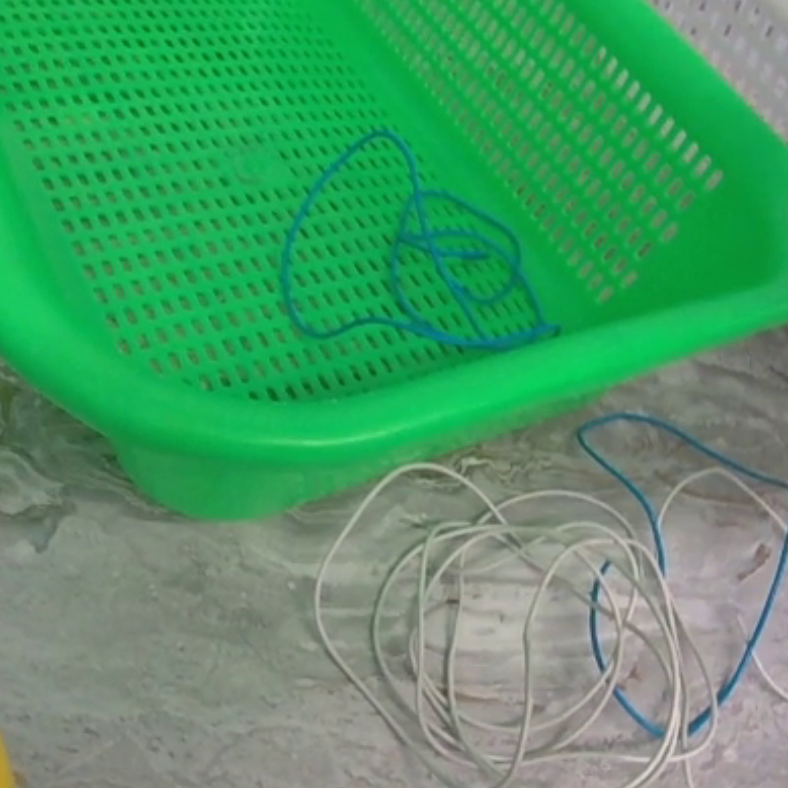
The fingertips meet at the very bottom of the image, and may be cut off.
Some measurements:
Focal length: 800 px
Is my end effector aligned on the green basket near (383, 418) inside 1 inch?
Yes.
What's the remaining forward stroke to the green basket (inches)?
Around 3 inches.
